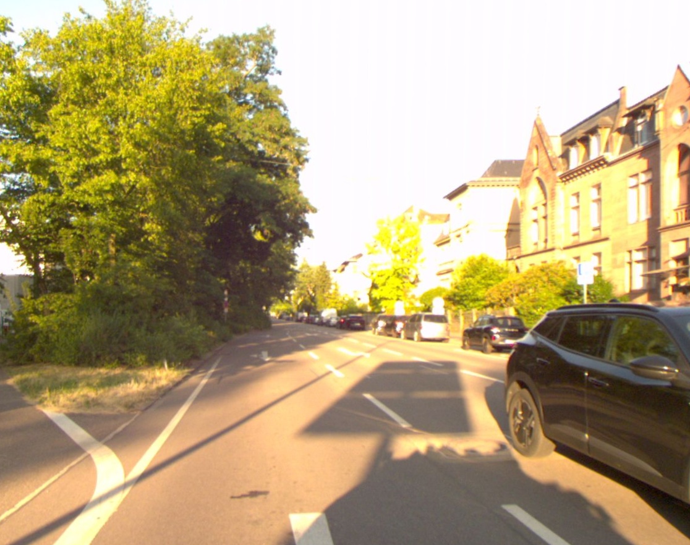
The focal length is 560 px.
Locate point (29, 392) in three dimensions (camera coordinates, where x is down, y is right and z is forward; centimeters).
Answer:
(244, -651, 1057)

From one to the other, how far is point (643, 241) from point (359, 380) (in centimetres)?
2506

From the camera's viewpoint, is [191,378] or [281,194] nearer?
[191,378]

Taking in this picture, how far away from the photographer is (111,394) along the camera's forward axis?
10432 mm

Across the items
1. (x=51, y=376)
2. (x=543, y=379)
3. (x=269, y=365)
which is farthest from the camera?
(x=269, y=365)

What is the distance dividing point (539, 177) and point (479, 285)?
9.31m

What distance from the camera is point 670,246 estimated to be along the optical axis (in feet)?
98.1

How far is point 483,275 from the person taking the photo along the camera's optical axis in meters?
40.1

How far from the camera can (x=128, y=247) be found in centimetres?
2247

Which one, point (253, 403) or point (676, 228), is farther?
point (676, 228)

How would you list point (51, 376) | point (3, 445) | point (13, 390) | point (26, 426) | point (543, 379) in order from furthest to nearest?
point (51, 376) → point (13, 390) → point (26, 426) → point (3, 445) → point (543, 379)

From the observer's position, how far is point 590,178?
37.8 metres

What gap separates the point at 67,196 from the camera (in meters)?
16.0

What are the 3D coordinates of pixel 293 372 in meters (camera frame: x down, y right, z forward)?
(2.79, -1.52, 15.27)

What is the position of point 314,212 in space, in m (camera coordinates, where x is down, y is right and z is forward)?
(-3.08, -1.89, 30.08)

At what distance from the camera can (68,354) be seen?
14.0m

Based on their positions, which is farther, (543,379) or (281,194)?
(281,194)

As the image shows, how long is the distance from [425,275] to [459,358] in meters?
54.1

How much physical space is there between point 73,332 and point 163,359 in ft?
9.32

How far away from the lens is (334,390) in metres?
11.6

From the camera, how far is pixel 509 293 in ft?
114

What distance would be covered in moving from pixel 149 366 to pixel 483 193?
46.9m

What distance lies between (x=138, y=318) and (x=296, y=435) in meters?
9.93
